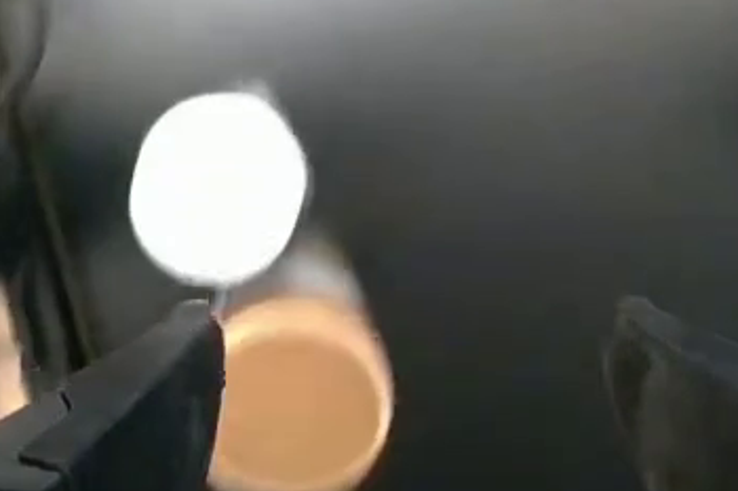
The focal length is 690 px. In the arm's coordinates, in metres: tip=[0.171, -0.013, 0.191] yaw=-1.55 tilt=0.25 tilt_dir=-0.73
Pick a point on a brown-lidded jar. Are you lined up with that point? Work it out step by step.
Brown-lidded jar: pixel (298, 401)
Where the gripper would land: (298, 191)
Offset right in the image ≈ -0.012 m
Offset up in the image ≈ -0.044 m
Image right, in the arm's axes = (cos(yaw), sin(yaw)) = (cos(-1.55), sin(-1.55)) = (0.021, -1.000)
Image up, in the arm's axes = (-sin(yaw), cos(yaw)) = (1.000, 0.021)
Move = offset right × image right + offset up × image up = -0.012 × (0.021, -1.000) + (-0.044) × (1.000, 0.021) = (-0.044, 0.011) m
Goal = tip + move = (0.171, -0.013) + (-0.044, 0.011) = (0.127, -0.002) m
Length of the move = √((-0.044)² + 0.011²) = 0.045 m
Lined up (within 0.02 m)? 0.045 ≥ 0.02, so no
